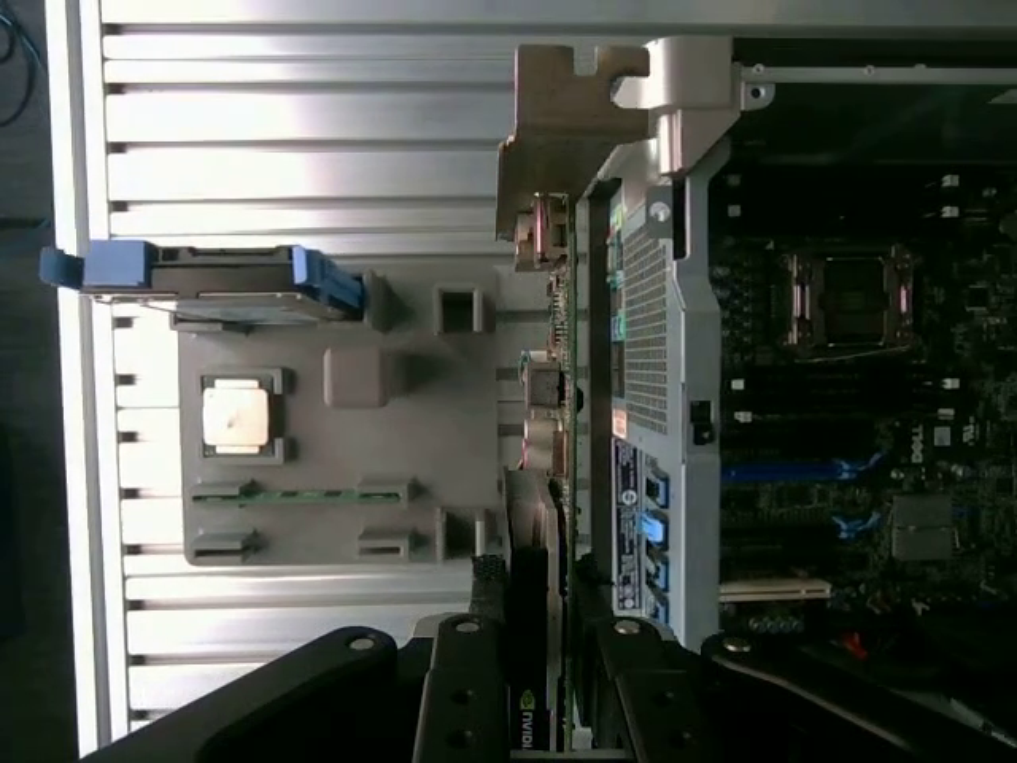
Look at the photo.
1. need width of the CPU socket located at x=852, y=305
Just about 0.086 m.
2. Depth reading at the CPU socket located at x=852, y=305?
The camera is 0.425 m from the CPU socket located at x=852, y=305.
